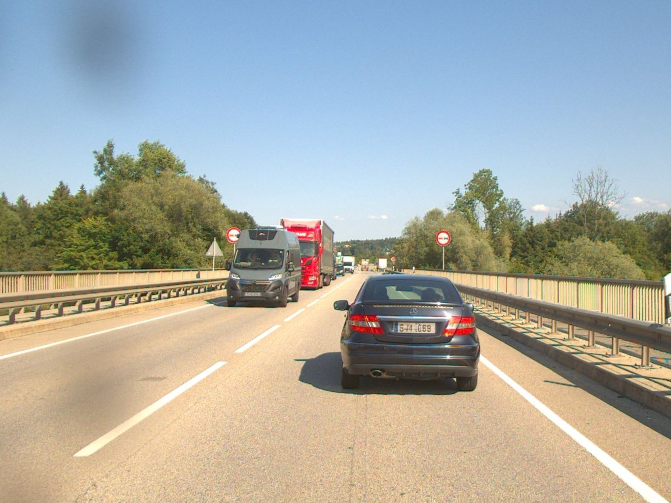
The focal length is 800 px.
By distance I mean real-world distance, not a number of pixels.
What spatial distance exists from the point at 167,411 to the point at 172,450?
1.82 meters

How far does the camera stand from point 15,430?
749 cm

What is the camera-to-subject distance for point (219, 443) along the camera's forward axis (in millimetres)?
6824

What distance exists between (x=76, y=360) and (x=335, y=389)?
479 centimetres

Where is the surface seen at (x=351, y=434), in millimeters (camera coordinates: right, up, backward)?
(146, -1591, -7248)

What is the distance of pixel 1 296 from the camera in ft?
63.0

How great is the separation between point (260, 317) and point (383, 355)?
568 inches

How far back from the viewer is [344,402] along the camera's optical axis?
28.9ft

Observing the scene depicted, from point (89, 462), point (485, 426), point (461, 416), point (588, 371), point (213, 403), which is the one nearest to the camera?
point (89, 462)

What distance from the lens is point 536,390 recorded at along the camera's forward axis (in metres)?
9.71

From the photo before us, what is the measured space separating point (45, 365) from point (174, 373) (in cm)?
204

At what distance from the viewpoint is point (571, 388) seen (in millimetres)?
9913

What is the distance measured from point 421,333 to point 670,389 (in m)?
2.82

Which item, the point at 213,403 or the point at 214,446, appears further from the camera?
the point at 213,403

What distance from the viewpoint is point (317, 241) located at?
46.9m

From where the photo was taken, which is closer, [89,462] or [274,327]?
[89,462]

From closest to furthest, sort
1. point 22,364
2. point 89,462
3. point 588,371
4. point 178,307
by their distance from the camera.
point 89,462 → point 588,371 → point 22,364 → point 178,307

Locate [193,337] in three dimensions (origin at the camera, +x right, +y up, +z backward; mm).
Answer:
(-2901, -1676, -16487)

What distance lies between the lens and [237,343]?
1519 centimetres

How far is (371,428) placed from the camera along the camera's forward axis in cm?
751

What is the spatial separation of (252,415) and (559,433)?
303 cm

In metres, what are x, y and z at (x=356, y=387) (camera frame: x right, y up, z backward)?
(0.24, -1.47, -9.03)
